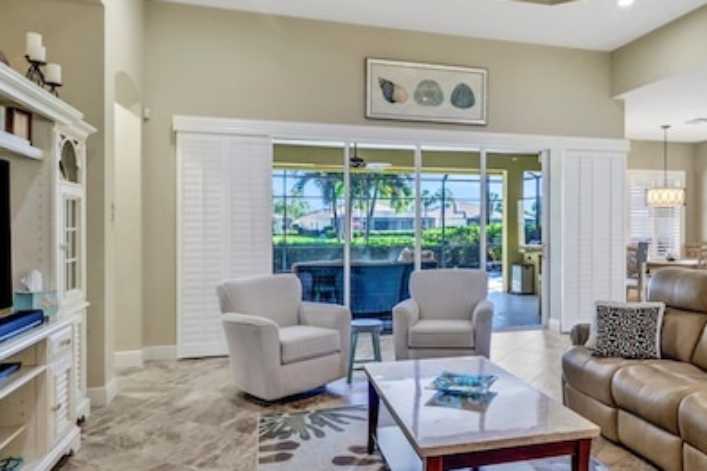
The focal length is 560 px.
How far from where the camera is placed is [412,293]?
5.02 m

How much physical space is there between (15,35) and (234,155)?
6.55 ft

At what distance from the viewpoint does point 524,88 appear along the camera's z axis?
20.7ft

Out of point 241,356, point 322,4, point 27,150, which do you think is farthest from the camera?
point 322,4

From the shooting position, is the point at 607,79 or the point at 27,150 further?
the point at 607,79

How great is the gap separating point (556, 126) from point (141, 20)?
4388 millimetres

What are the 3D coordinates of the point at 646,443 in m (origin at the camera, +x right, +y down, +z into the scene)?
(1.52, 1.08, 2.68)

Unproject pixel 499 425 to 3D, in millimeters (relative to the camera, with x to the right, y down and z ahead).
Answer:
(585, 759, 2156)

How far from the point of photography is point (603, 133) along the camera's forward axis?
6.49 m

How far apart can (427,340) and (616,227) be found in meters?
3.48

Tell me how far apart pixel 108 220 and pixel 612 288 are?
5.38m

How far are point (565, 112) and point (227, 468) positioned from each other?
534 centimetres

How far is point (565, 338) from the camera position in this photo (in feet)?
19.7

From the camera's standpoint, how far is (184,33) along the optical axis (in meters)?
5.68

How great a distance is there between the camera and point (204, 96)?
5712 millimetres

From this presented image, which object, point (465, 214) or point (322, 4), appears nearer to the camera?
point (322, 4)

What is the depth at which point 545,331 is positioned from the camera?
21.1 ft

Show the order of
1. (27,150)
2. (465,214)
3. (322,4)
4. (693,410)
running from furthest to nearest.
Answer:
(465,214), (322,4), (27,150), (693,410)

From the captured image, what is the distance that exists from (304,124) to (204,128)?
95 cm

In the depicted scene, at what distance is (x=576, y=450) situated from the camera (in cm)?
205

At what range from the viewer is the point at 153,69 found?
5610 mm

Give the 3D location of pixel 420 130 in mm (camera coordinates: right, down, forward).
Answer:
(746, -1137, 6115)

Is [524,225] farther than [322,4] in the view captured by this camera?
Yes
